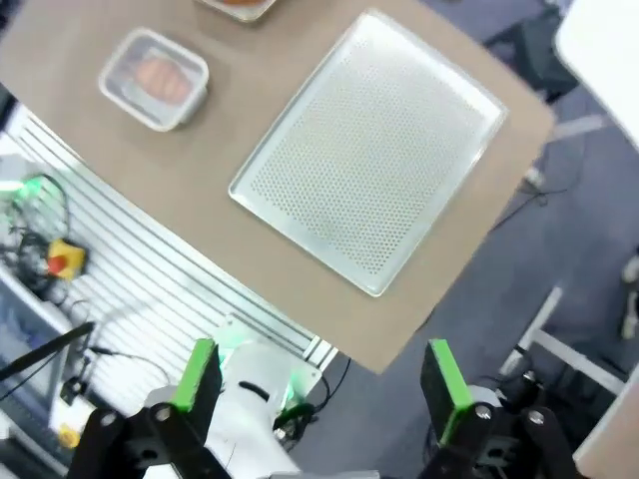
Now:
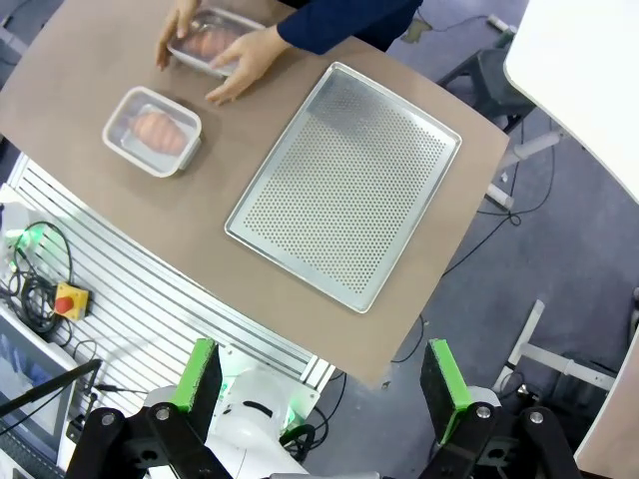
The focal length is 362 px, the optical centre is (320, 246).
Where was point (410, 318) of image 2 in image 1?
[427, 308]
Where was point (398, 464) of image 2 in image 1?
[396, 439]
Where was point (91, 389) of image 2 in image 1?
[85, 351]
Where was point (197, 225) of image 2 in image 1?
[198, 185]
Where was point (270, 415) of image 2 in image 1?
[266, 399]
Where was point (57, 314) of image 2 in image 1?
[52, 273]
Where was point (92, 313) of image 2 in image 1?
[88, 272]
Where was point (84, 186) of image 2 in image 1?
[80, 138]
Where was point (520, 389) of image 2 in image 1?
[526, 375]
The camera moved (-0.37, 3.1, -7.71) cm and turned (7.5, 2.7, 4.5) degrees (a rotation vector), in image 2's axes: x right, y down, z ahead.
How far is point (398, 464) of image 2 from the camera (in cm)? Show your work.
Same point in image 1: (396, 439)
Lens distortion: too large to triangulate
Depth: about 154.7 cm
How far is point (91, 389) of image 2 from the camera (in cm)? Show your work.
Same point in image 1: (85, 351)
Lens distortion: too large to triangulate
Depth: about 73.1 cm
